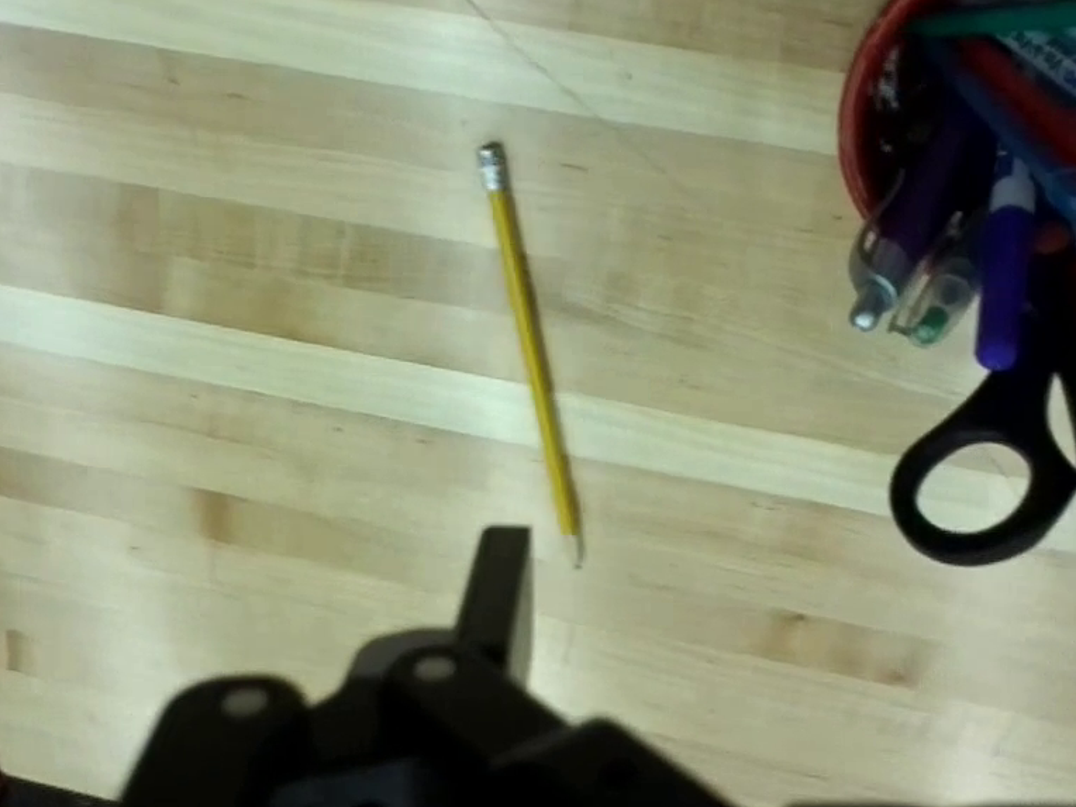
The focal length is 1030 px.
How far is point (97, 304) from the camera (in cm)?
43.2
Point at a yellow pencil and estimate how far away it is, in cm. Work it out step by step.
Location: (533, 351)
Edges: (488, 141), (577, 566)
Size in the image = √((577 − 488)² + (566 − 141)²) = 434 px
Actual size ≈ 17.8 cm
Distance from the camera = focal length × actual size ÷ size in the image = 1030 × 17.8 ÷ 434 = 42.2 cm
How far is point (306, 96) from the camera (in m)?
0.379
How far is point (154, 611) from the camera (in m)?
0.501
